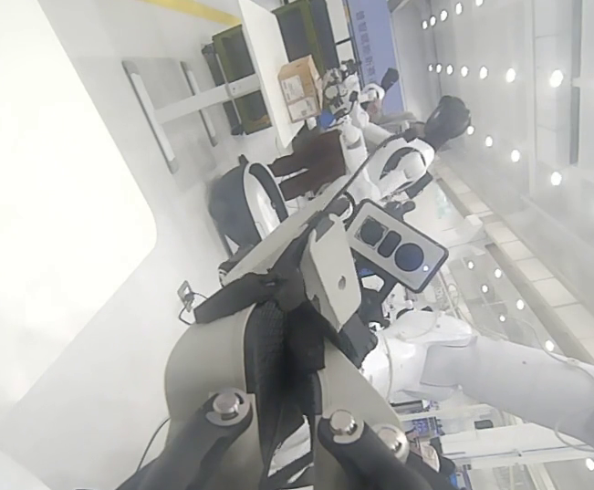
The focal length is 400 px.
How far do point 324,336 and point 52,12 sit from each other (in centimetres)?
189.2

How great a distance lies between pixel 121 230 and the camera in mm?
523

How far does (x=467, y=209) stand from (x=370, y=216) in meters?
6.731

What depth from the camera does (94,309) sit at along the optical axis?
0.427 meters

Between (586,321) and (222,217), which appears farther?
(586,321)

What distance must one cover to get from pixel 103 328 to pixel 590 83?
571.1cm

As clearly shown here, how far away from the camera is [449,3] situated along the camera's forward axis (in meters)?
6.704

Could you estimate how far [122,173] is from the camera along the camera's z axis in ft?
1.847

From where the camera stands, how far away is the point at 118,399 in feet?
4.189

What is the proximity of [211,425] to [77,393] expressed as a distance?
4.240ft

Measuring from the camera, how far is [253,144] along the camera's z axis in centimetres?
347.3

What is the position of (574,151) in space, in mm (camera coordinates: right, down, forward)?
(3459, -1058, 5385)

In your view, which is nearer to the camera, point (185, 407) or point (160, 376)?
point (185, 407)

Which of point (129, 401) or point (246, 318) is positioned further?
point (129, 401)

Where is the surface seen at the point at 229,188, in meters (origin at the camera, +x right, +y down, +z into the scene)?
(-0.382, -0.280, 2.391)

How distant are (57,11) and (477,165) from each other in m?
6.303

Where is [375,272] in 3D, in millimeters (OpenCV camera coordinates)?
(52, 22, 267)

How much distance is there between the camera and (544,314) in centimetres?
537.0

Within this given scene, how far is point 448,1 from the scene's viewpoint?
21.987 feet

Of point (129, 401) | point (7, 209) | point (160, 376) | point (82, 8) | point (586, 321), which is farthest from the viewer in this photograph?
point (586, 321)

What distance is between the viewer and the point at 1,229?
14.29 inches

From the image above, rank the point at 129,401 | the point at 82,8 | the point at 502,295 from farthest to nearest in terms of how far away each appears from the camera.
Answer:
the point at 502,295, the point at 82,8, the point at 129,401

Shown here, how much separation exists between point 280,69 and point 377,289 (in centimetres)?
190.1
